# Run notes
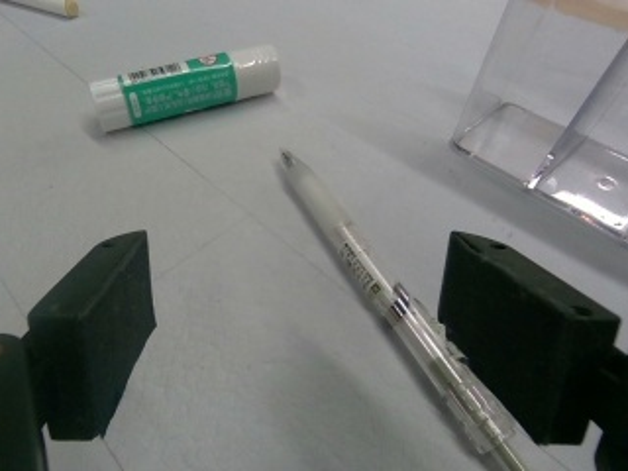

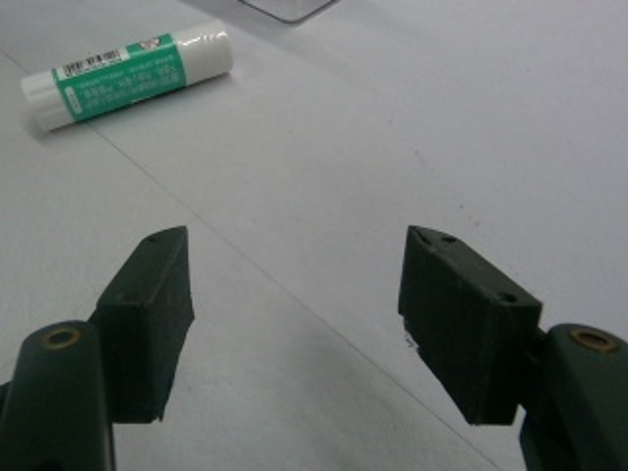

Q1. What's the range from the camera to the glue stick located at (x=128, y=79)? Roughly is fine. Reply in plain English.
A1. Its depth is about 195 mm.

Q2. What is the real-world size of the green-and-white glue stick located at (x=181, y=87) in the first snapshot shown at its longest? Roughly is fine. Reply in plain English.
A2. It comes to about 98 mm.

